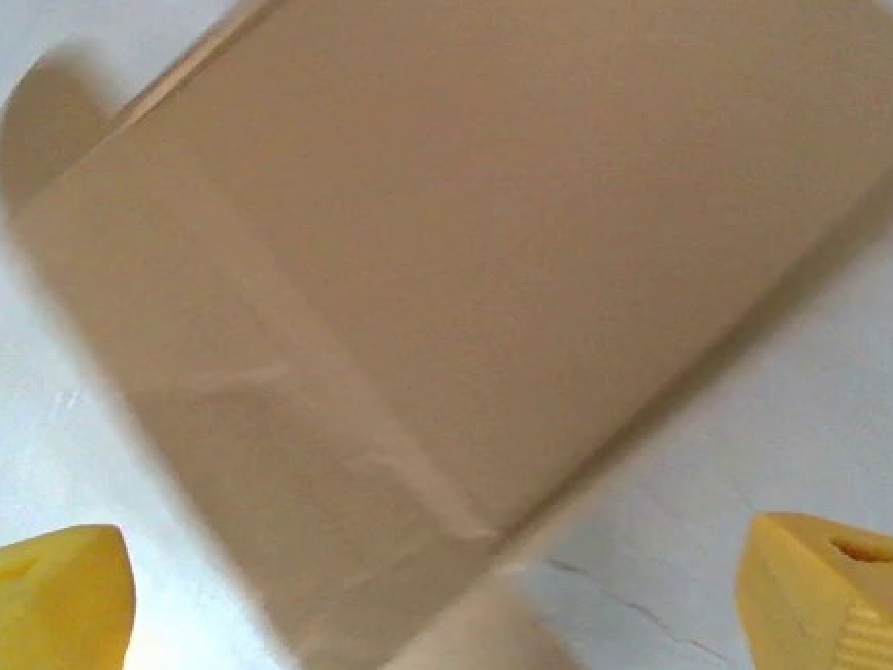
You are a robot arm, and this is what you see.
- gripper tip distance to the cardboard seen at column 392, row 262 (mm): 108
